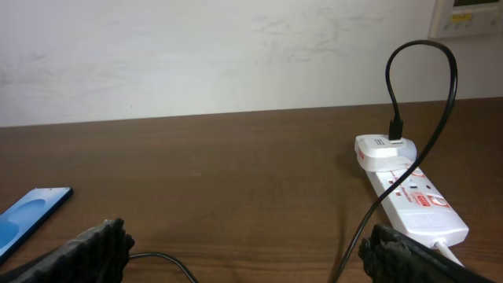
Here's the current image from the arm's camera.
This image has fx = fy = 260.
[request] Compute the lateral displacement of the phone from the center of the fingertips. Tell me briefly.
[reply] Around 12.5 inches to the left.
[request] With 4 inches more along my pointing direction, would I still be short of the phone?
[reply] Yes.
